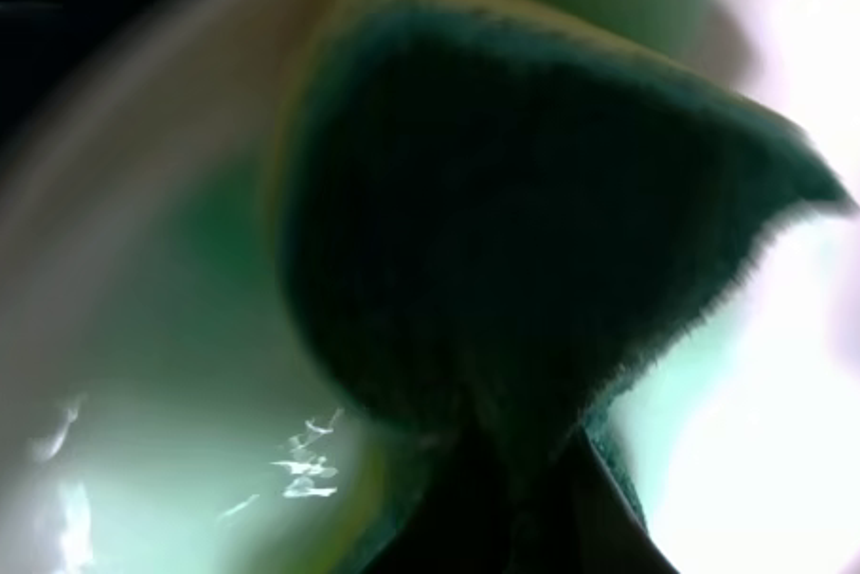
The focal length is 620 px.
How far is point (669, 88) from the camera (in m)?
0.097
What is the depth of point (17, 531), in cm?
8.6
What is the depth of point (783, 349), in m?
0.121
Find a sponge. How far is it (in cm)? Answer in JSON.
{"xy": [537, 188], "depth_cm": 9.4}
